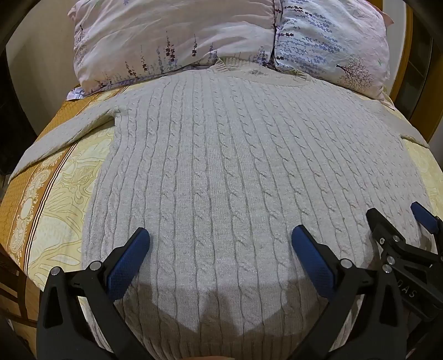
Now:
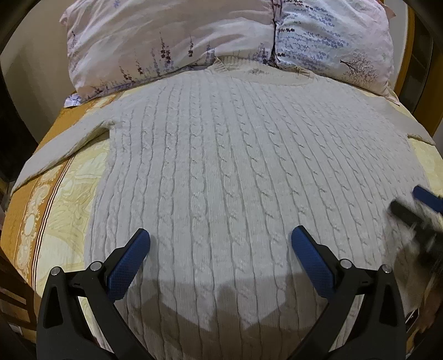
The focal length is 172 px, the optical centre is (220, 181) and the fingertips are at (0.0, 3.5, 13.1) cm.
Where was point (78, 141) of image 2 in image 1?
[82, 128]
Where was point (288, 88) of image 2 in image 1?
[285, 88]
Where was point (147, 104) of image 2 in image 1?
[152, 96]
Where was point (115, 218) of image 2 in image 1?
[117, 195]
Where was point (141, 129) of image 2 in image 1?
[147, 116]
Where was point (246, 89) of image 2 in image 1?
[245, 87]
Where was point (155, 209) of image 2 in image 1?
[158, 186]
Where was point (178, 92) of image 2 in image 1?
[181, 88]
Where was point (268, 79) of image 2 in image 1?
[267, 79]
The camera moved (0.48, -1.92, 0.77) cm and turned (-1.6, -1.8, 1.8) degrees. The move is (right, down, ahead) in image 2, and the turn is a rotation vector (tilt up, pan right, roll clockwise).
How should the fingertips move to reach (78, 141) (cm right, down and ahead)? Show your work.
Same point in image 1: (82, 128)
Lens distortion: too large to triangulate
Estimated depth ≈ 17.5 cm
Right of the camera ≈ -20.0 cm
Down from the camera ≈ -5.6 cm
From the fingertips = (right, down, depth) − fingertips = (-20.0, -5.6, 17.5) − (0.0, 3.5, 13.1) = (-20.0, -9.1, 4.4) cm
If I closed now, would that point be between the fingertips? no
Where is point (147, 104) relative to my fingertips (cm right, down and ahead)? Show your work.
Same point in image 1: (152, 96)
Lens distortion: too large to triangulate
Estimated depth ≈ 19.4 cm
Right of the camera ≈ -9.5 cm
Down from the camera ≈ -10.0 cm
From the fingertips = (right, down, depth) − fingertips = (-9.5, -10.0, 19.4) − (0.0, 3.5, 13.1) = (-9.5, -13.5, 6.3) cm
If I closed now, would that point be between the fingertips? no
